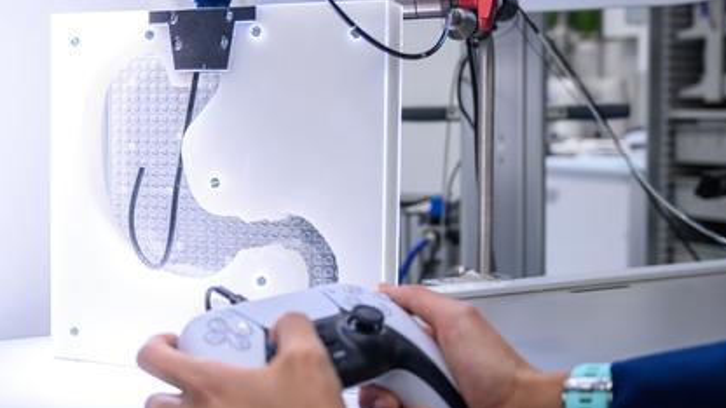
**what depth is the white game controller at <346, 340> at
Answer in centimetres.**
The range from the camera to the white game controller at <346, 340> is 92.3 centimeters.

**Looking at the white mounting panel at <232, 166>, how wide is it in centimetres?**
The estimated width of the white mounting panel at <232, 166> is 27.5 centimeters.

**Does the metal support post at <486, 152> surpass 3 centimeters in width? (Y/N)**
N.

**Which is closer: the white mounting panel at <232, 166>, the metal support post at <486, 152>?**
Looking at the white mounting panel at <232, 166> and the metal support post at <486, 152>, the camera sits closer to the white mounting panel.

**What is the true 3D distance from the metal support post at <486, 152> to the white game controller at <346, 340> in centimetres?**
The estimated distance from the white game controller at <346, 340> to the metal support post at <486, 152> is 51.8 centimeters.

